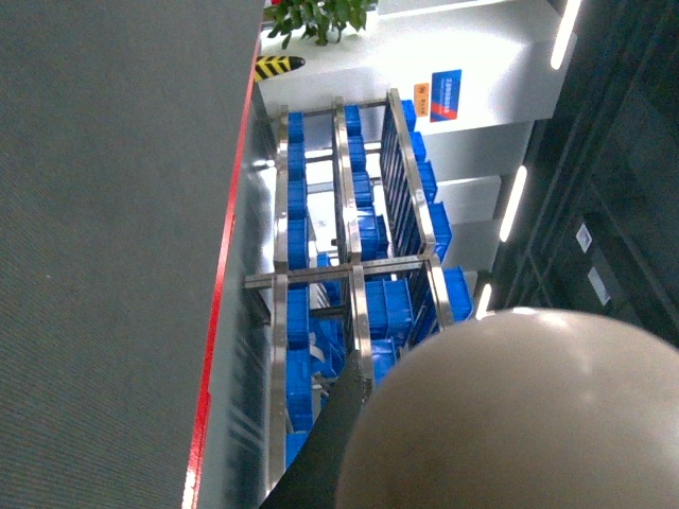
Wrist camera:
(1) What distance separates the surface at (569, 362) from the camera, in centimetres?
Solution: approx. 7.3 cm
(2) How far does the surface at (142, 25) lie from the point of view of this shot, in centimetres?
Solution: approx. 40.5 cm
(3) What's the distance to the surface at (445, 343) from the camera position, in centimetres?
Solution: approx. 8.5 cm
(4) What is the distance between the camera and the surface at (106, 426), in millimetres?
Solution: approx. 270 mm
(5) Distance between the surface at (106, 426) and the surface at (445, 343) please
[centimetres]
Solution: approx. 26.9 cm
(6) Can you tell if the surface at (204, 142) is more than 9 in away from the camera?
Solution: yes
